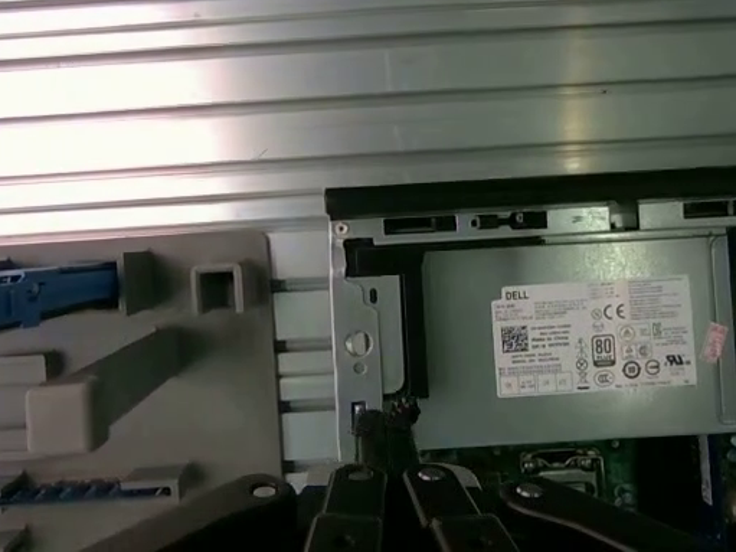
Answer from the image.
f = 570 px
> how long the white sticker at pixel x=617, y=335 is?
About 3.0 inches.
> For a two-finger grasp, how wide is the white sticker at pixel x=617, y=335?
About 1.6 inches.
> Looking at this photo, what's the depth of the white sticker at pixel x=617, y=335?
About 8.6 inches.
